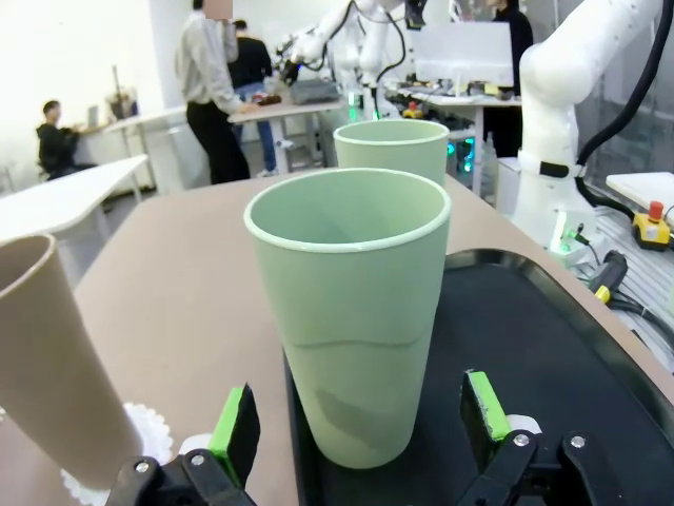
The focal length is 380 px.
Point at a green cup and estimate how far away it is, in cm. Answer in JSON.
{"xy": [342, 224], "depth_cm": 20.0}
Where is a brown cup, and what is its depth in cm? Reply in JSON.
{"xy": [57, 392], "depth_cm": 15.4}
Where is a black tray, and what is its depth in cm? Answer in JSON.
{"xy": [509, 324], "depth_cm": 31.1}
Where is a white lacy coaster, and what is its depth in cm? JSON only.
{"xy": [155, 432], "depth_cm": 24.2}
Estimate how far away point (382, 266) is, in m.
0.126
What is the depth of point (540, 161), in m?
0.594
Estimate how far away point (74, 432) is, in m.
0.167
